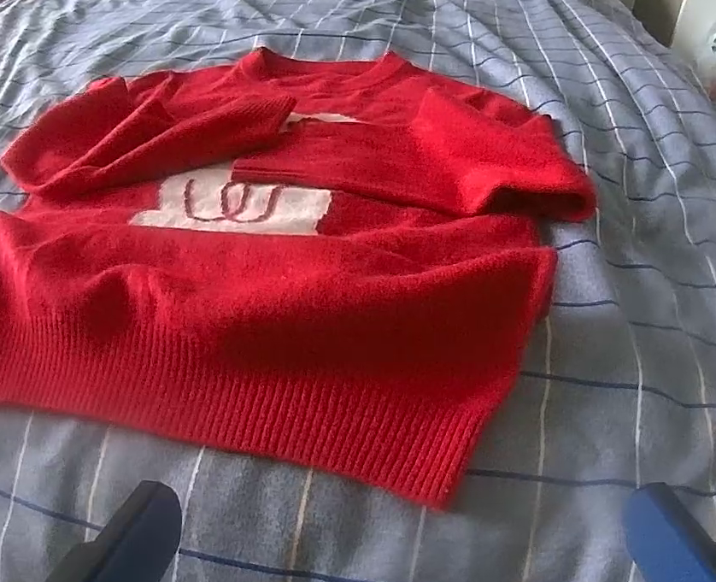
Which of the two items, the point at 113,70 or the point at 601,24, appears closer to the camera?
the point at 113,70

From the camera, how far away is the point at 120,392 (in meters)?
0.21

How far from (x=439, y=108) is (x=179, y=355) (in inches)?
9.87

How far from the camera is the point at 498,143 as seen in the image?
0.32 meters

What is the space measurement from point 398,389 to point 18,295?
0.19 meters

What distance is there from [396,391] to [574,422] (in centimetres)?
7.9

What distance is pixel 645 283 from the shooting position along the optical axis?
277 millimetres

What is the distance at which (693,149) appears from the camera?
390 millimetres

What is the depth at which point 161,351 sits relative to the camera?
21.2 centimetres

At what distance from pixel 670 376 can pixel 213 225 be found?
9.86 inches

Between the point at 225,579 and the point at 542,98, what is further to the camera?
the point at 542,98

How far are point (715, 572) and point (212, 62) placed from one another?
1.684 feet

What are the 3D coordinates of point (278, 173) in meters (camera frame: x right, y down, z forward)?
(-0.047, -0.070, 0.305)

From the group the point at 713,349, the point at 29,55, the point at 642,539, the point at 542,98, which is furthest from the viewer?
the point at 29,55

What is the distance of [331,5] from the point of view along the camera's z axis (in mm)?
622

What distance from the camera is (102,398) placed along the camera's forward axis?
0.21m

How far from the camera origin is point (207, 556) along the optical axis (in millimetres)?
174

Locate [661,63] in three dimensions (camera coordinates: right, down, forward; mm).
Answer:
(354, -281, 516)

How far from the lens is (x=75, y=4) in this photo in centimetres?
69.0

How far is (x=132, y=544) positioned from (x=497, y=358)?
6.81 inches

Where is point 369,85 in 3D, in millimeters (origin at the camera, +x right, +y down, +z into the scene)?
(7, -172, 421)

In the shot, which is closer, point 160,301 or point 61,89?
point 160,301

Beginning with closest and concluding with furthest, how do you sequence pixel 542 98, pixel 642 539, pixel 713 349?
pixel 642 539, pixel 713 349, pixel 542 98
